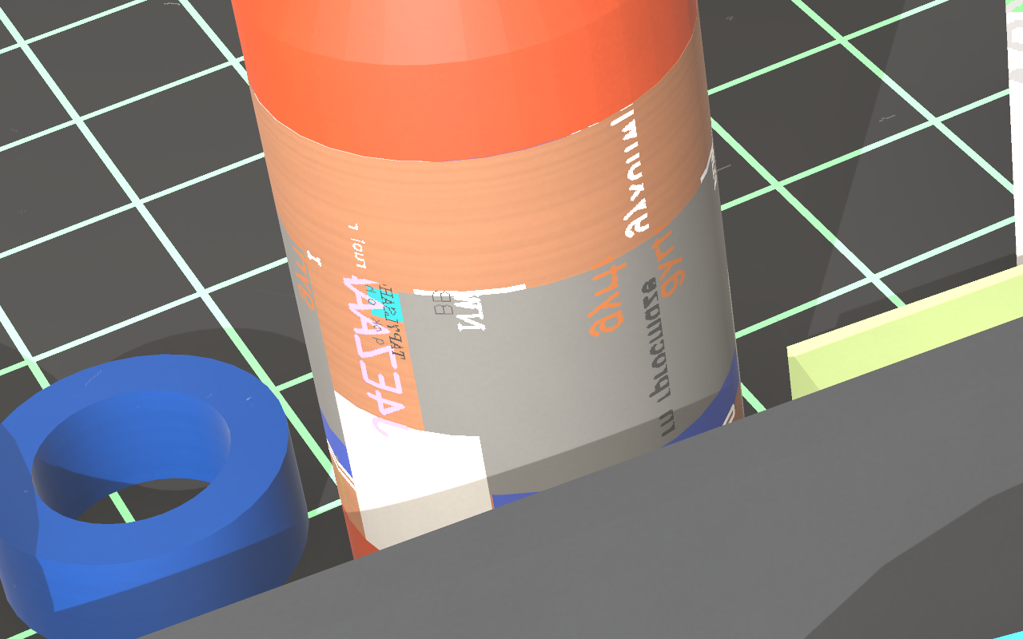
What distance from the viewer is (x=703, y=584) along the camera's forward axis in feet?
1.346

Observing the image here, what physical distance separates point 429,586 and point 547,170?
68mm

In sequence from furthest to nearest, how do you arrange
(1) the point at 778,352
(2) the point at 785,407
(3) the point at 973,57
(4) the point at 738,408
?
(3) the point at 973,57 > (1) the point at 778,352 > (4) the point at 738,408 > (2) the point at 785,407

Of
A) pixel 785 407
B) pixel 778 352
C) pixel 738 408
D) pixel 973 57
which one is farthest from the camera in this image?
pixel 973 57

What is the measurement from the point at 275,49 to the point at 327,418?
73mm

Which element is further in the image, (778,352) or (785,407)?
(778,352)

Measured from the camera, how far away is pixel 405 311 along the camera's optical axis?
17.70 inches

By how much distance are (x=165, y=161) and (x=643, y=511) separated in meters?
0.228

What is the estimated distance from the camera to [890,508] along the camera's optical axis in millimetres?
415

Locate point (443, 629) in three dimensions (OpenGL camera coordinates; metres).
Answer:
(-0.008, -0.038, -0.398)

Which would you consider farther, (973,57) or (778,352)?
(973,57)

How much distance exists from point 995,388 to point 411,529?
10.6cm

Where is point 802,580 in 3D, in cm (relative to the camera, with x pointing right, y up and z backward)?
(3.8, -3.4, -41.7)

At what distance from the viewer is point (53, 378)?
1.832ft

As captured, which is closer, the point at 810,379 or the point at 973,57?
the point at 810,379

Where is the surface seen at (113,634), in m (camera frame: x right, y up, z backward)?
(-0.062, -0.049, -0.499)

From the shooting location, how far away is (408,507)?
476 mm

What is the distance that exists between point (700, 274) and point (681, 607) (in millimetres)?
69

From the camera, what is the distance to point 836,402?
410 millimetres

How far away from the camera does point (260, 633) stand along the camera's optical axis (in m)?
0.391

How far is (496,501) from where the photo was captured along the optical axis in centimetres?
46.9

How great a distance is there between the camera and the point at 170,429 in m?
0.526

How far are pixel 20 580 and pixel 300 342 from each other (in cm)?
7.8
